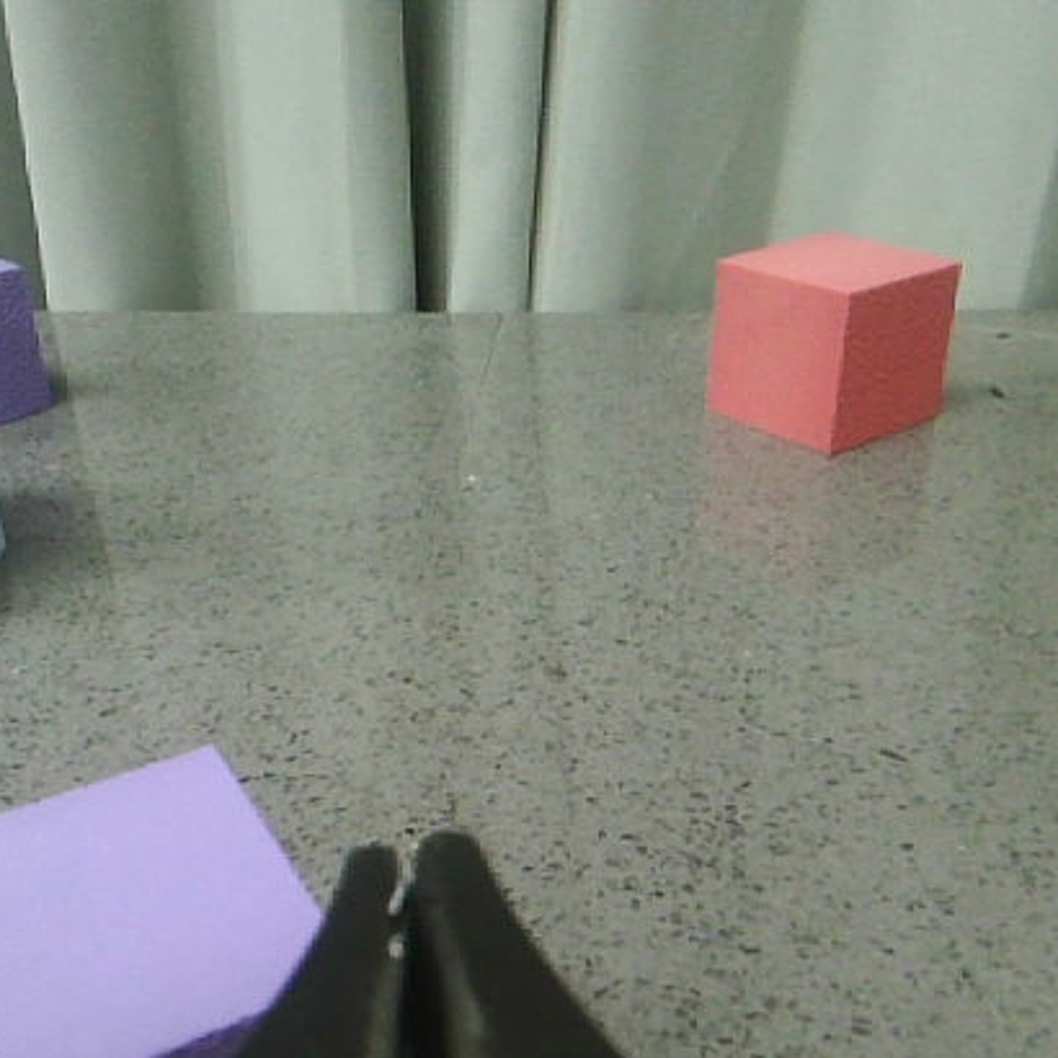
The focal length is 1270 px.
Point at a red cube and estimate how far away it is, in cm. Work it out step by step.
Pixel: (834, 339)
Opposite edges: (716, 327), (949, 360)
Span in the image = sqrt((949 - 716)**2 + (360 - 327)**2) = 235 px
Actual span ~ 8.5 cm
Depth = focal length * actual span / span in the image = 1270 * 8.5 / 235 = 45.9 cm
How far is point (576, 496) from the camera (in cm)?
44.0
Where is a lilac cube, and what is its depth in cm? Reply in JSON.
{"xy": [83, 968], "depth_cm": 17.5}
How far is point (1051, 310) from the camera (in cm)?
58.9
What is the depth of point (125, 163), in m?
0.642
